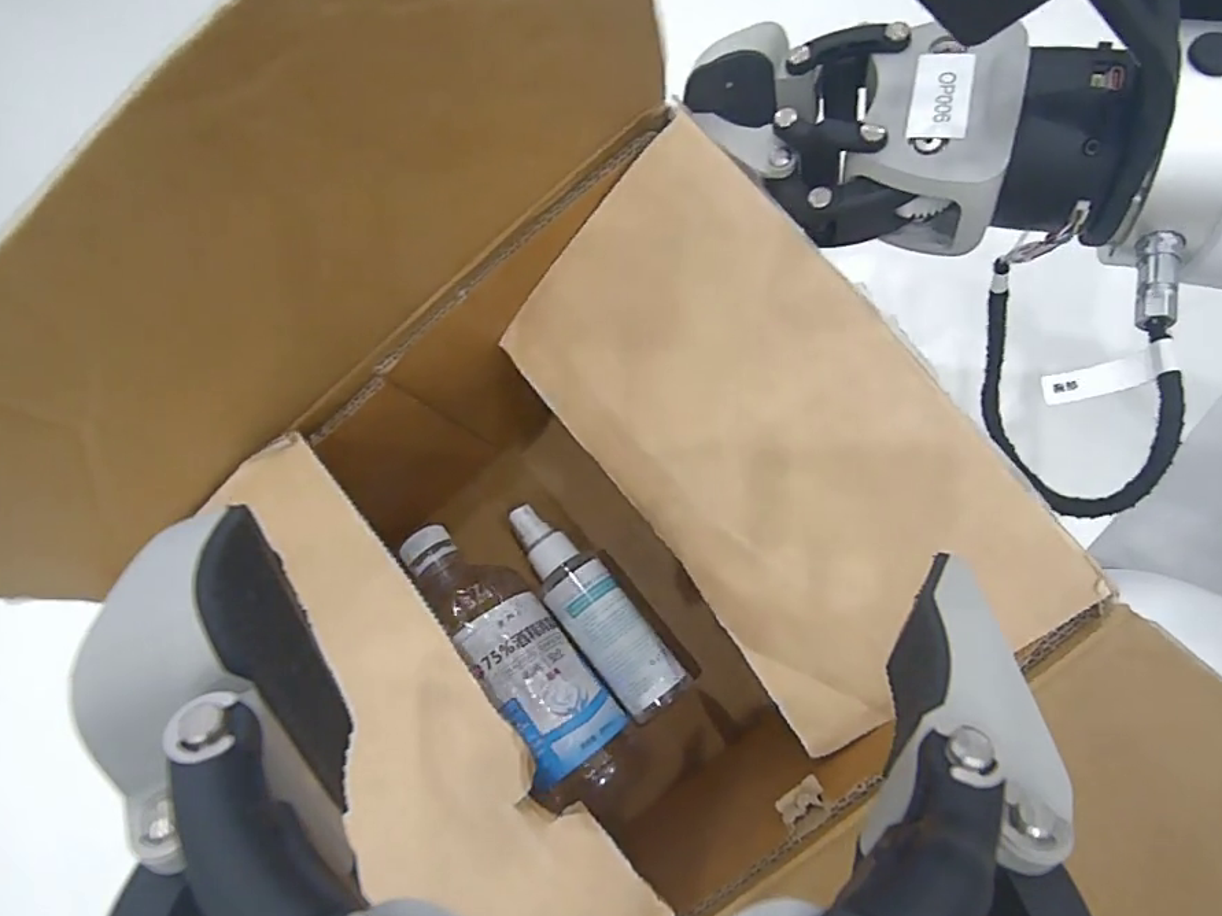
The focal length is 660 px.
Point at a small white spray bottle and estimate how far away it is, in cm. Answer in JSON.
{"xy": [600, 623], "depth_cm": 36.2}
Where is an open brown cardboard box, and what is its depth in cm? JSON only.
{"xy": [778, 388], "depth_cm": 24.5}
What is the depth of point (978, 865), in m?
0.071
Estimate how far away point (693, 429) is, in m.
0.263
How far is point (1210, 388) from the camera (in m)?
0.351
